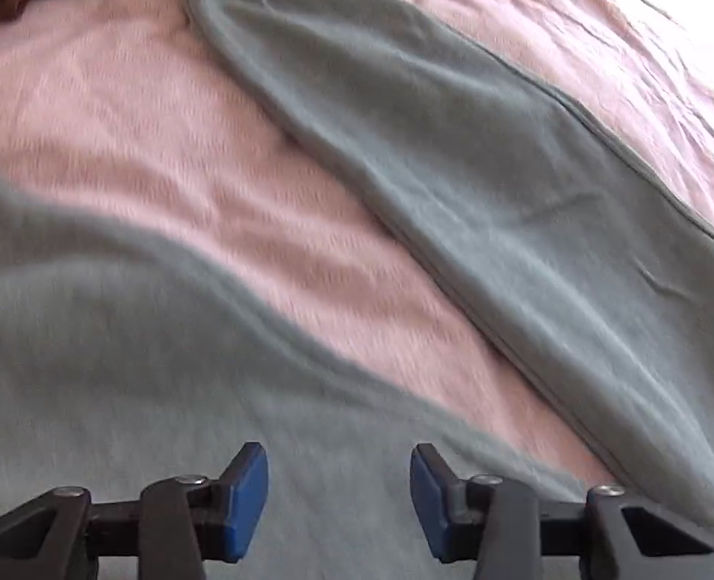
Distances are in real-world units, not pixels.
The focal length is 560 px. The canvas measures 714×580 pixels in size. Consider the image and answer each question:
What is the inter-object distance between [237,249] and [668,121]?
0.432m

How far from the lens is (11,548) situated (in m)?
0.072

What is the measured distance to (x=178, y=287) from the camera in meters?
0.228

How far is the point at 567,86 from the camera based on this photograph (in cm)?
42.5

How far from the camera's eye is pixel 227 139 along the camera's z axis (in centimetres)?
33.4

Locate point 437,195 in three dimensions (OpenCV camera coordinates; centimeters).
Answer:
(5.1, -6.0, 35.0)

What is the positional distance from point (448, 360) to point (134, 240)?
0.160 m

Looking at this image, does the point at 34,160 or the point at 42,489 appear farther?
the point at 34,160

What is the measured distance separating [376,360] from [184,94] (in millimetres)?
216

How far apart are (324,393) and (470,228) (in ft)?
0.517

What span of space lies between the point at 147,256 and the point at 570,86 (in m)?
0.367

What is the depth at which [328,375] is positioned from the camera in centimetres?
23.9

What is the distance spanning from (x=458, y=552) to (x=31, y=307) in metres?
0.216

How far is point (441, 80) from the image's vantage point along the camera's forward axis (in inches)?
15.51

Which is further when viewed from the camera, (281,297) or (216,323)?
(281,297)

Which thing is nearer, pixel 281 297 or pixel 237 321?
pixel 237 321

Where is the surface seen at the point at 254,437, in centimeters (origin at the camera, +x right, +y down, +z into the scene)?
(-4.2, 6.0, 22.0)

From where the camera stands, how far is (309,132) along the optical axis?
340mm

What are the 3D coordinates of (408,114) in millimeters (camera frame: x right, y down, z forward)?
(35, -120, 369)

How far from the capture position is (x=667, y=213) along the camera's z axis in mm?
390

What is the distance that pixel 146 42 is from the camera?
35.9 cm

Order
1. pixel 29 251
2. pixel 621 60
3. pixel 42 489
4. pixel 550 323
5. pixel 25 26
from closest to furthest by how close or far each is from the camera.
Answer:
pixel 42 489 < pixel 29 251 < pixel 550 323 < pixel 25 26 < pixel 621 60

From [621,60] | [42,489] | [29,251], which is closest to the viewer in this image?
[42,489]
